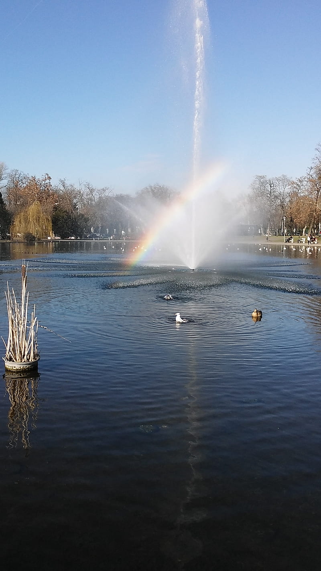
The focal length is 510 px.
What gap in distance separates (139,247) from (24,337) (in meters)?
66.4

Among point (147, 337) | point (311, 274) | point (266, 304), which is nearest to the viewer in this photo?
point (147, 337)

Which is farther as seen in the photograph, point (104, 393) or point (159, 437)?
point (104, 393)

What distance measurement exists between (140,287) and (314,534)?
21662mm

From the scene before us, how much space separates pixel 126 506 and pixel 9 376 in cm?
573

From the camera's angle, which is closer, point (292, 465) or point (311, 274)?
point (292, 465)

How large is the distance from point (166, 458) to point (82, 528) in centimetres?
193

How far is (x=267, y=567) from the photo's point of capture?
511 centimetres

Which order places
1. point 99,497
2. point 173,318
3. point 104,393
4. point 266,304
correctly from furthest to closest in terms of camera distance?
point 266,304, point 173,318, point 104,393, point 99,497

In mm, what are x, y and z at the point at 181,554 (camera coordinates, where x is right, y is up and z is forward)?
(217, -2768, 5266)

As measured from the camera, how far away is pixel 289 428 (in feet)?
27.4

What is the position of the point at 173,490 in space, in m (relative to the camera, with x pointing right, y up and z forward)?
(0.16, -2.58, 6.44)

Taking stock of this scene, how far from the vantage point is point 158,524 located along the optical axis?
5719 millimetres

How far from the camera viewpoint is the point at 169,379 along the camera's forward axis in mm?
10859

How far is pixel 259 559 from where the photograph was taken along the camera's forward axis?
205 inches

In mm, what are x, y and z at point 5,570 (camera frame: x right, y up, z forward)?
(-1516, -2800, 5020)

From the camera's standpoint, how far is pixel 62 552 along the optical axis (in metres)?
5.28

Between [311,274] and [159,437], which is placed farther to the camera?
[311,274]

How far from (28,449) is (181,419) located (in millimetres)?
2597

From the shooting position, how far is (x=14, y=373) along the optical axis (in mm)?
11109

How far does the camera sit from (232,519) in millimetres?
5848

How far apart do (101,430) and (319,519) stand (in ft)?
11.9

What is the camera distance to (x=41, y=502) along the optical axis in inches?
241
